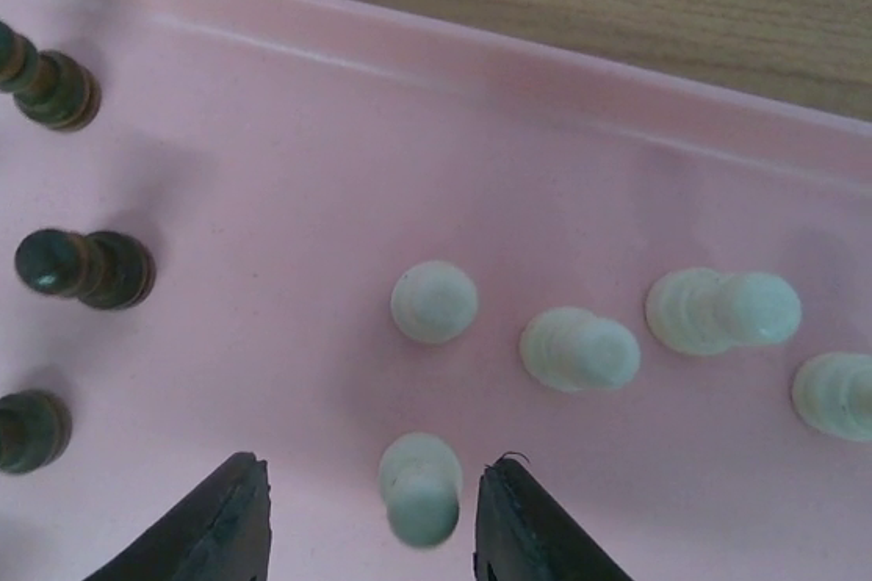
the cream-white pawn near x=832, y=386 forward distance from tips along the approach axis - 1.7 centimetres
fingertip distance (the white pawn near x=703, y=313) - 6.0 centimetres
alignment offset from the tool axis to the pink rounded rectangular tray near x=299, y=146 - left 1.6 centimetres / up 4.2 centimetres
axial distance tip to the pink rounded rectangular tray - 5.0 centimetres
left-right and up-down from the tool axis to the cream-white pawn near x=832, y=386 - right 7.9 centimetres / up 0.8 centimetres
